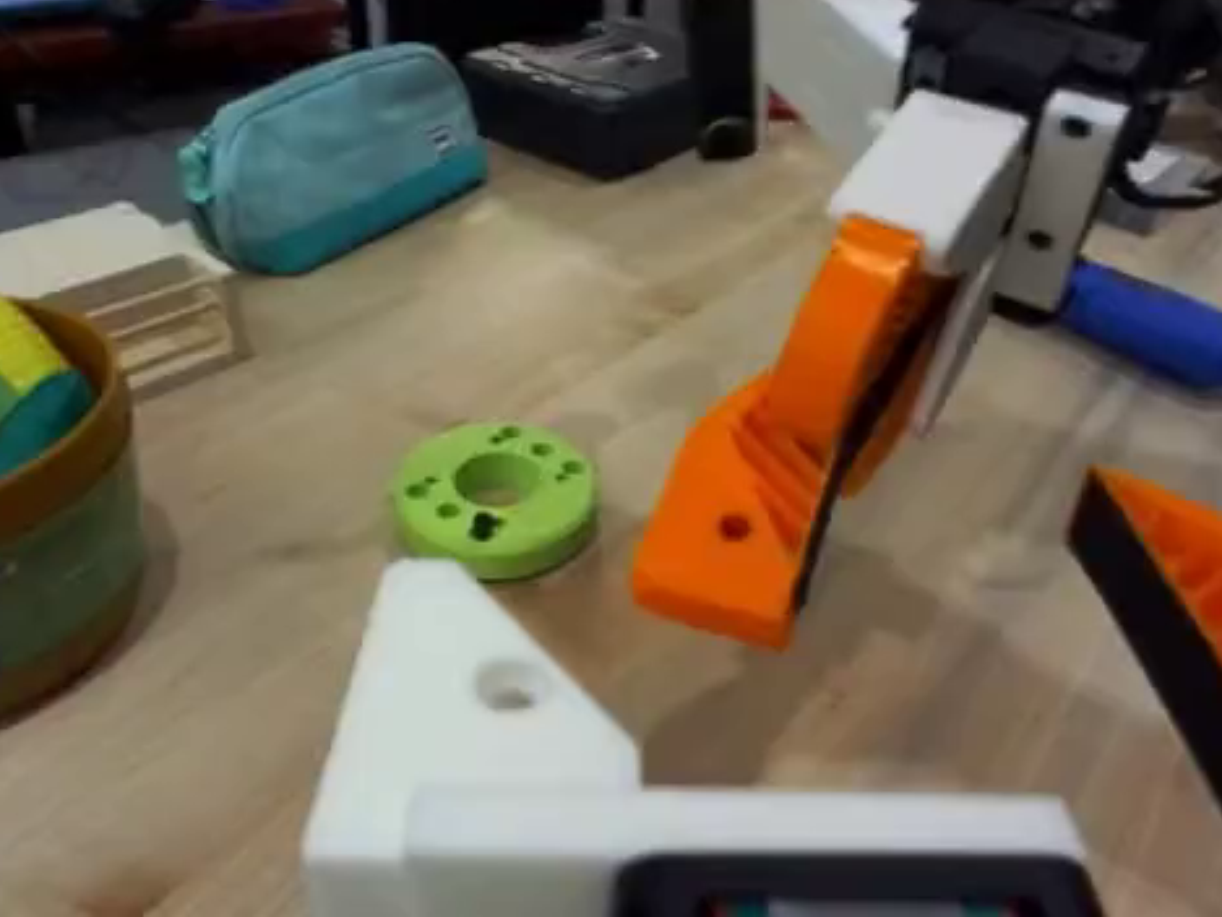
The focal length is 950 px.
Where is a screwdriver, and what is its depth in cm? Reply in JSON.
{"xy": [1155, 326], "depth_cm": 55.2}
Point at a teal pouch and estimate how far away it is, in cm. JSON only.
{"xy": [345, 149], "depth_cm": 60.3}
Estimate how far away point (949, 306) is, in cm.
28.3
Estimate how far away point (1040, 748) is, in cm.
35.1
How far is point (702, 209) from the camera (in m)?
0.715
